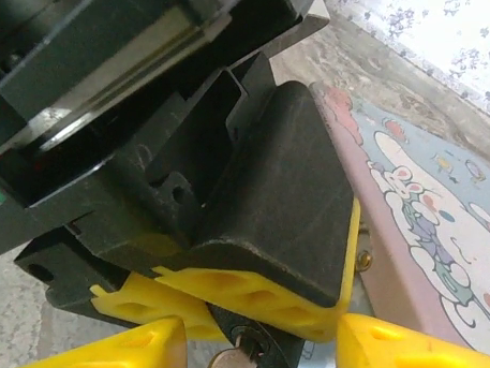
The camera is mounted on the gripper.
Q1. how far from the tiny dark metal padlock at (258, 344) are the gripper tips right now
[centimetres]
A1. 0.8 cm.

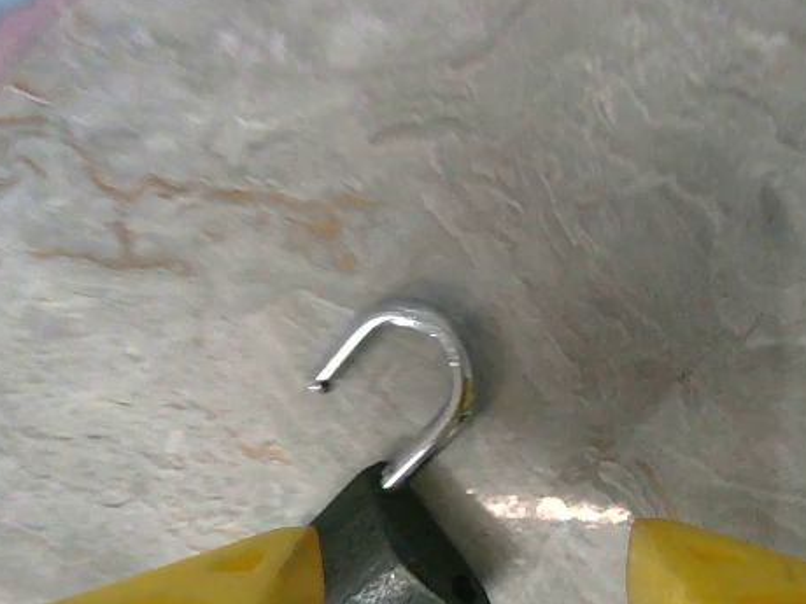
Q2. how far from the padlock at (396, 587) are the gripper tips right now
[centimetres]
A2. 2.6 cm.

